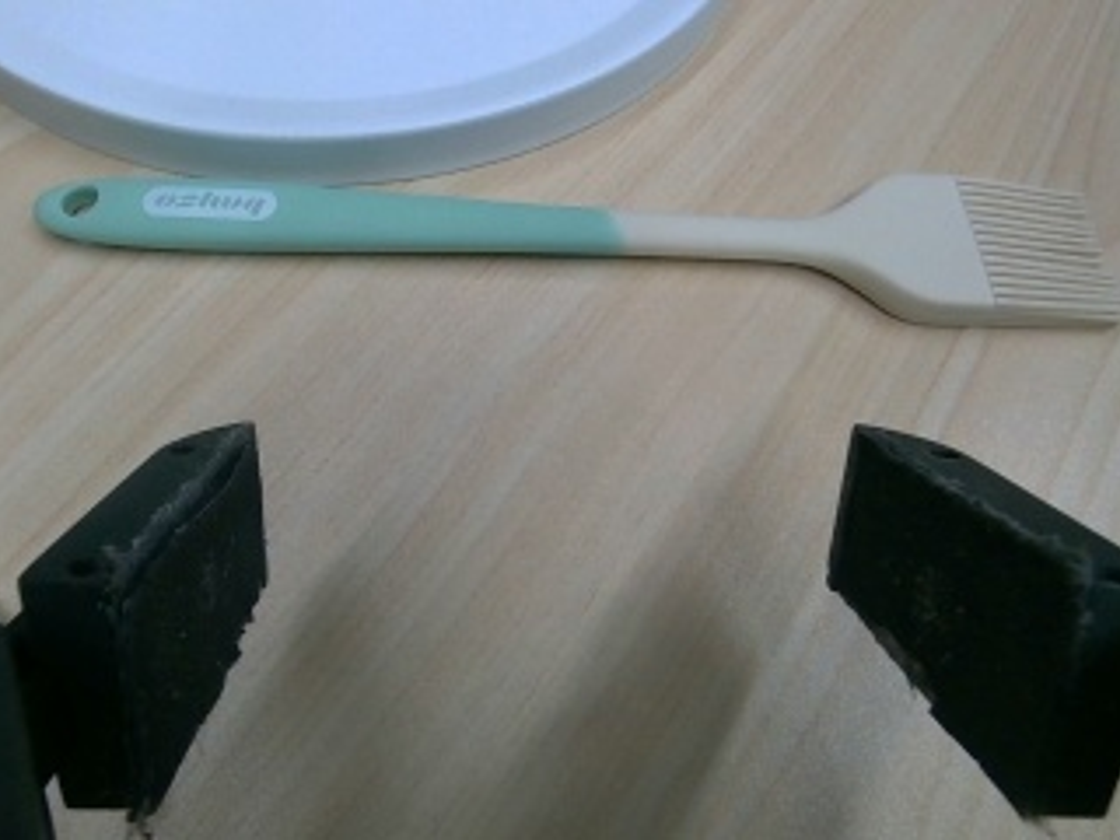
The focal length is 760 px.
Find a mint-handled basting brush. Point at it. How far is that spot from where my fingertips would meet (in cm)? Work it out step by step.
Where the fingertips would meet: pixel (548, 470), depth ≈ 11.4 cm
Mint-handled basting brush: pixel (964, 253), depth ≈ 14.0 cm
Forward = object depth - fingertip depth = 14.0 - 11.4 = 2.6 cm
Right of the fingertips ≈ 8.0 cm
Down from the fingertips ≈ -3.8 cm
Straight-line distance = √(forward² + right² + down²) = √(2.6² + 8.0² + (-3.8)²) = 9.2 cm
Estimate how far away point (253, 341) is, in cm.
13.7
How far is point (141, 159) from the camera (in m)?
0.151
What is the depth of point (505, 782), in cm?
10.8
